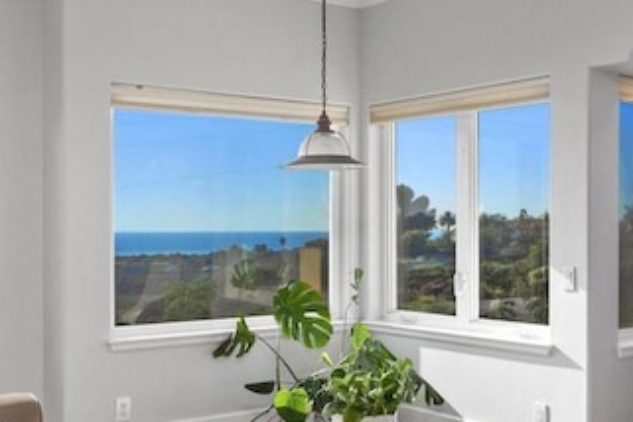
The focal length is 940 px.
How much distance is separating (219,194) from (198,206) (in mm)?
152

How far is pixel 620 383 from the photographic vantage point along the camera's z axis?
15.0ft

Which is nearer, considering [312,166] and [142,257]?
[312,166]

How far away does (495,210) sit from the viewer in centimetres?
521

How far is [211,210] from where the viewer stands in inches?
219

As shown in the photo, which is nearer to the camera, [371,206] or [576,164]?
[576,164]

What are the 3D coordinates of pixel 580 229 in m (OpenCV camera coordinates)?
(1.28, 0.09, 4.48)

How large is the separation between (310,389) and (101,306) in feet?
3.90

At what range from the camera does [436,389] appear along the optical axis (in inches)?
210

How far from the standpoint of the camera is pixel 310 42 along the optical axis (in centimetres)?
573

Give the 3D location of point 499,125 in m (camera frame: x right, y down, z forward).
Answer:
(1.02, -0.48, 5.18)

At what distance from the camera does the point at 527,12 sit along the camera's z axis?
4.79 m

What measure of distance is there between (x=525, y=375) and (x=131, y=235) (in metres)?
2.26

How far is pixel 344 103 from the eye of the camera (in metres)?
5.88

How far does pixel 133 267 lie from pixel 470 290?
6.17 feet

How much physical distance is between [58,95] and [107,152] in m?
0.37

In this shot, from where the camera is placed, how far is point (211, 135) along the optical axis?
555 centimetres

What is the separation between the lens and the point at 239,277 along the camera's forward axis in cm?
566

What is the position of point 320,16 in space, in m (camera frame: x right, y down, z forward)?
(0.03, -1.17, 5.76)

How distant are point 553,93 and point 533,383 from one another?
1480 millimetres
